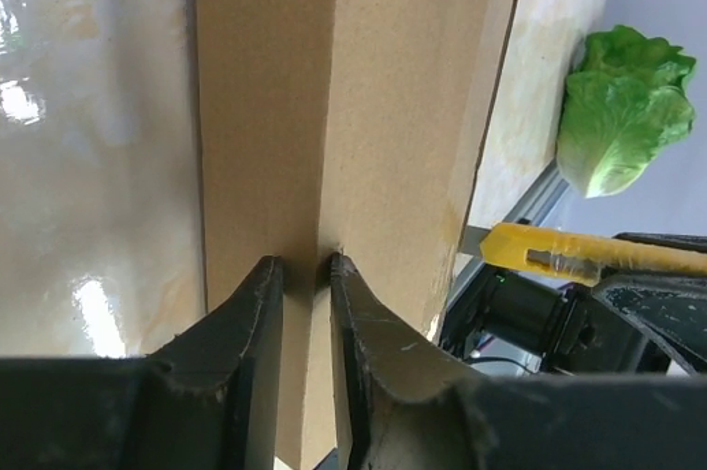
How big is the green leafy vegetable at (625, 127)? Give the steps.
Physical span ≈ 15.8 cm
Edge pixels: (616, 193), (639, 35)
Apparent span = √((639 − 616)² + (193 − 35)²) = 160 px
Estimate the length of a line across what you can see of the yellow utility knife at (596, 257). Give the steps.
Physical span ≈ 1.7 cm
Edge pixels: (592, 284), (599, 238)
Apparent span = √((599 − 592)² + (284 − 238)²) = 47 px
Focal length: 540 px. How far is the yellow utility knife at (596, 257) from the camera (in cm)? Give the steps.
Depth = focal length × physical span ÷ apparent span = 540 × 1.7 ÷ 47 = 19.5 cm
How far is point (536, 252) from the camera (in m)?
0.202
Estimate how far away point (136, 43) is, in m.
0.134
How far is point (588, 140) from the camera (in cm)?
52.2
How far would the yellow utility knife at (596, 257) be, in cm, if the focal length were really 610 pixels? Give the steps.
Depth = focal length × physical span ÷ apparent span = 610 × 1.7 ÷ 47 = 22.1 cm
